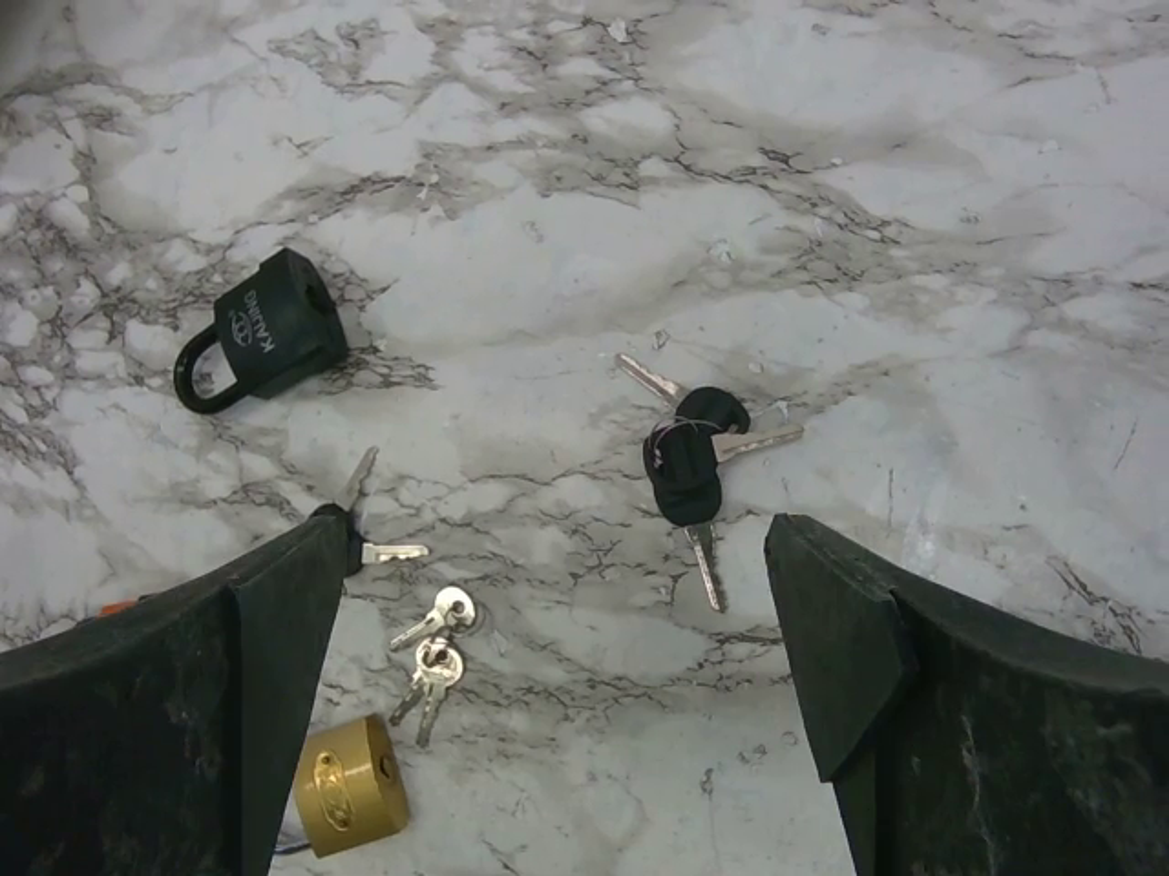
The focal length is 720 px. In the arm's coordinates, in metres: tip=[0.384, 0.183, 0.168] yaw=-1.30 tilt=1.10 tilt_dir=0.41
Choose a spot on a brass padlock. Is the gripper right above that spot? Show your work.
Brass padlock: pixel (347, 789)
Where the gripper would land: (659, 559)
Gap right in the image: about -0.128 m
Gap up in the image: about -0.091 m
Image right, in the arm's axes = (cos(yaw), sin(yaw)) = (cos(-1.30), sin(-1.30)) = (0.267, -0.964)
Image up, in the arm's axes = (-sin(yaw), cos(yaw)) = (0.964, 0.267)
Move = gap right * image right + gap up * image up = -0.128 * (0.267, -0.964) + (-0.091) * (0.964, 0.267) = (-0.122, 0.099) m
New position = tip + move = (0.384, 0.183) + (-0.122, 0.099) = (0.262, 0.282) m
Length of the move = sqrt((-0.122)^2 + 0.099^2) = 0.157 m
Lined up (within 0.02 m)? 0.157 >= 0.02, so no
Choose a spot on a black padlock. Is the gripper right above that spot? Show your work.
Black padlock: pixel (278, 329)
Where the gripper would land: (659, 559)
Gap right in the image: about -0.163 m
Gap up in the image: about 0.103 m
Image right, in the arm's axes = (cos(yaw), sin(yaw)) = (cos(-1.30), sin(-1.30)) = (0.267, -0.964)
Image up, in the arm's axes = (-sin(yaw), cos(yaw)) = (0.964, 0.267)
Move = gap right * image right + gap up * image up = -0.163 * (0.267, -0.964) + 0.103 * (0.964, 0.267) = (0.056, 0.185) m
New position = tip + move = (0.384, 0.183) + (0.056, 0.185) = (0.440, 0.368) m
Length of the move = sqrt(0.056^2 + 0.185^2) = 0.193 m
Lined up (within 0.02 m)? 0.193 >= 0.02, so no
